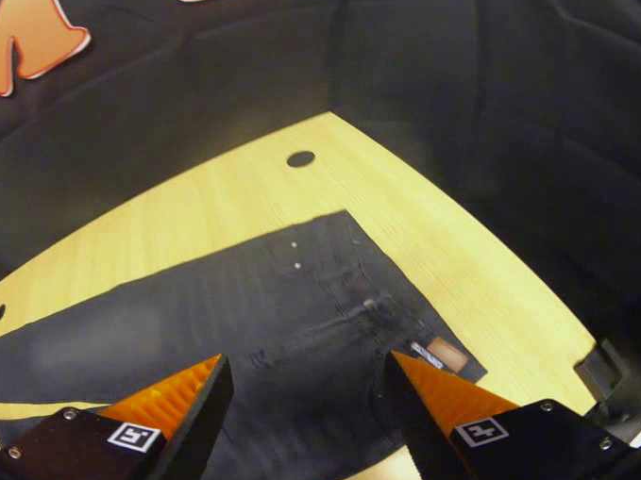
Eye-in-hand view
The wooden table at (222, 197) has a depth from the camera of 21.3 inches.
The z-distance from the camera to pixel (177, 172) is 23.0 inches.
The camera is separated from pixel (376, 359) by 11.1 inches.
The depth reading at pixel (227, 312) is 13.9 inches.
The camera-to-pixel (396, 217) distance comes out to 17.4 inches.
